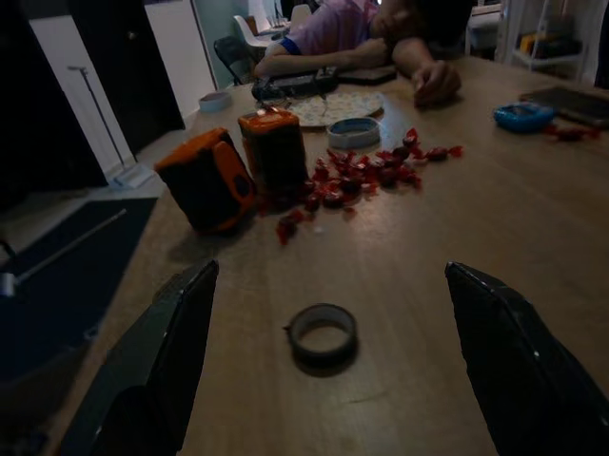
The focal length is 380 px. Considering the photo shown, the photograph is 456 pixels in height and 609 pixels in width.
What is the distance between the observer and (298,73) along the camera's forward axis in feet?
2.866

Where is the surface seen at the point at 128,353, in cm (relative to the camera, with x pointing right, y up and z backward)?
(-3.1, -2.2, -6.7)

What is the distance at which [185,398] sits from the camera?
0.078m

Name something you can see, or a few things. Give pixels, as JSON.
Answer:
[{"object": "small dark tape ring", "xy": [324, 332]}]

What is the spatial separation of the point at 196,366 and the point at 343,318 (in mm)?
194

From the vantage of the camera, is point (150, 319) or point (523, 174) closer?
point (150, 319)

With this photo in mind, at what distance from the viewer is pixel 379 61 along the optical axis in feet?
2.935

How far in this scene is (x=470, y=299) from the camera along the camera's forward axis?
95 mm

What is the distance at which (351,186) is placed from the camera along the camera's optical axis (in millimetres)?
428

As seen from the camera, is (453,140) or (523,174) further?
(453,140)

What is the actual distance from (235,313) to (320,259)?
8.8 cm

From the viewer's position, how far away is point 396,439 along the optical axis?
7.79 inches

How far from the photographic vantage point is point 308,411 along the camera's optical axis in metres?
0.220

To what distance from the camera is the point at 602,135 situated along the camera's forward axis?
44.7 cm

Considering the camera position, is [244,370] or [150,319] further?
[244,370]

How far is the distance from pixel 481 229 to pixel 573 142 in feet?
0.730

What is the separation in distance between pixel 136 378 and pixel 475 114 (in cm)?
61.6

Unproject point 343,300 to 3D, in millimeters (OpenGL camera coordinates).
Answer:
(29, -53, -291)
